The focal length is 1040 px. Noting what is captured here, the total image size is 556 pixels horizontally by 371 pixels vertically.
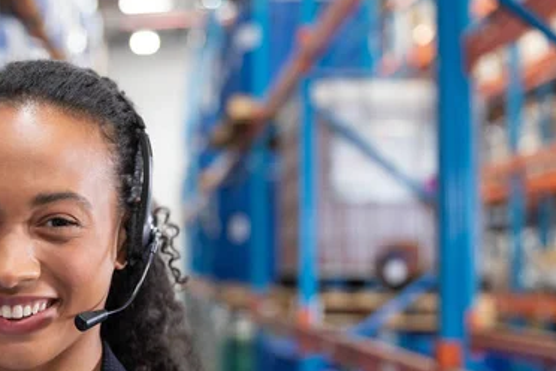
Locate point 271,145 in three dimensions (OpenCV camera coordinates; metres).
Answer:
(-0.06, -0.32, 8.54)

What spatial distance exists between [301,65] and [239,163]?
13.7 feet

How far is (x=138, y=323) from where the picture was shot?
4.73 ft

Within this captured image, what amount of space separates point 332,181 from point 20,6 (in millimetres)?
4256

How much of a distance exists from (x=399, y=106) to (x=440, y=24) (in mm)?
2680

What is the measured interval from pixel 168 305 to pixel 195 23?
71.1ft

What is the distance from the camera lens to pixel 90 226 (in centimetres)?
123

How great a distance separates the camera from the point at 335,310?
6207mm

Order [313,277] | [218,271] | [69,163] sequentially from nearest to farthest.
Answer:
[69,163] < [313,277] < [218,271]

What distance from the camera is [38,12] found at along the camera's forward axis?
895 centimetres

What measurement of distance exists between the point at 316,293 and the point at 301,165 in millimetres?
739

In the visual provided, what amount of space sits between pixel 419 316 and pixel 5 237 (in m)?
4.94

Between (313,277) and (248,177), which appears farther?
(248,177)

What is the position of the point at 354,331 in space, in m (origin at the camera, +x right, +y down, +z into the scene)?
(0.40, 0.76, 5.46)

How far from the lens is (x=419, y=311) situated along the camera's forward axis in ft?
19.8

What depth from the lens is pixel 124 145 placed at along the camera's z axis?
1.32m

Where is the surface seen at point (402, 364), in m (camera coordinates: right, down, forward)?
(0.41, 0.59, 3.47)

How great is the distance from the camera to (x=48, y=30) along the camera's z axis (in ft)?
32.5

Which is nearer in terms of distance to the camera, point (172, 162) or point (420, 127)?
point (420, 127)

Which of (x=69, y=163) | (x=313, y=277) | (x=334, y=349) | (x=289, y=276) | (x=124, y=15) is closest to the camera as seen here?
(x=69, y=163)

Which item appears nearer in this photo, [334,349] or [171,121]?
[334,349]

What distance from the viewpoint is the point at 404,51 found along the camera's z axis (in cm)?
1076

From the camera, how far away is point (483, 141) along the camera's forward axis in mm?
10934
